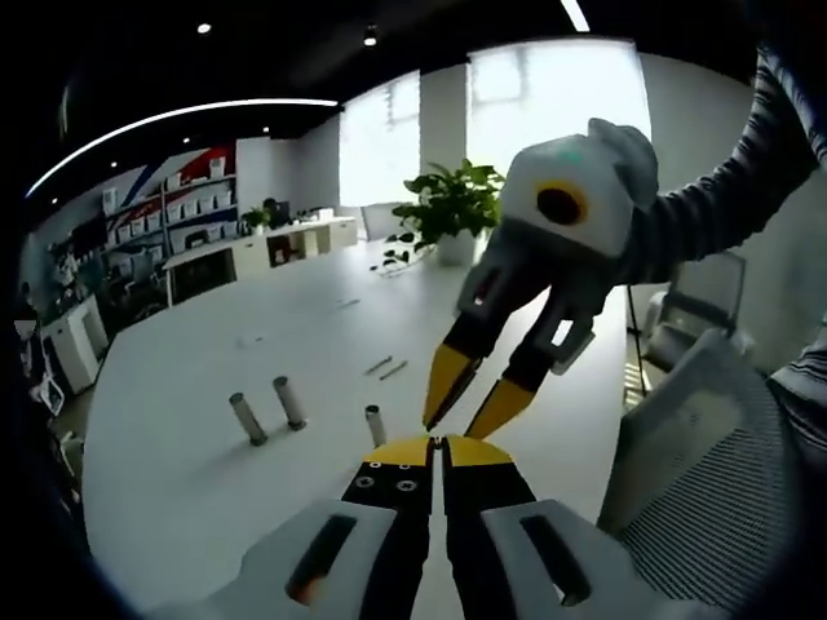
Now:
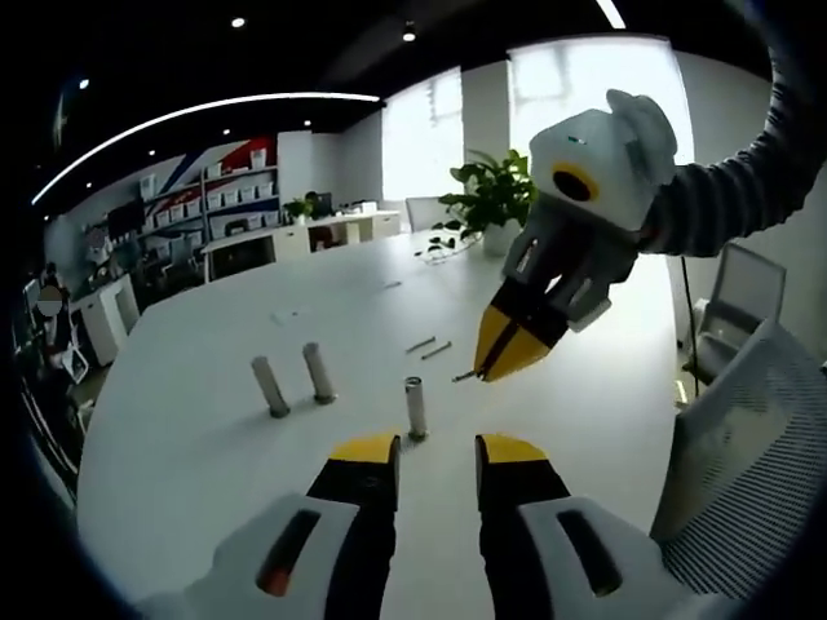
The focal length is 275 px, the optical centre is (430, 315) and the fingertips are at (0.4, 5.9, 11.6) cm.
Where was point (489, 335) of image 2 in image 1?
[443, 379]
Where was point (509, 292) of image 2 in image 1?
[466, 329]
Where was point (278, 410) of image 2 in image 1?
[257, 438]
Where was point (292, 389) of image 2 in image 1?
[268, 419]
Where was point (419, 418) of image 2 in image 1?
[380, 440]
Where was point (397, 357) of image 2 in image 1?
[357, 379]
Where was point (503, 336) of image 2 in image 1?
[460, 380]
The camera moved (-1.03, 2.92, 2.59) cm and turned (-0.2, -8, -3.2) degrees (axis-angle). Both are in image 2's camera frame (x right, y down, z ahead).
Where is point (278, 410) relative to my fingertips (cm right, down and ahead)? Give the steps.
Match in image 1: (257, 438)
Lens distortion: too large to triangulate
Estimated depth ≈ 23.9 cm
Right of the camera ≈ -15.7 cm
Down from the camera ≈ 9.7 cm
Offset = (right, down, depth) − fingertips = (-15.7, 9.7, 23.9) − (0.4, 5.9, 11.6) = (-16.1, 3.8, 12.3) cm
Would closing now pinch that exact spot? no
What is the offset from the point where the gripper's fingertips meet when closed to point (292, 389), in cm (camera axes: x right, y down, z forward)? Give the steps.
Match in image 1: (268, 419)
Lens distortion: too large to triangulate
Estimated depth ≈ 28.4 cm
Right of the camera ≈ -16.1 cm
Down from the camera ≈ 8.7 cm
Offset = (right, down, depth) − fingertips = (-16.1, 8.7, 28.4) − (0.4, 5.9, 11.6) = (-16.5, 2.8, 16.8) cm
Would closing now pinch that exact spot? no
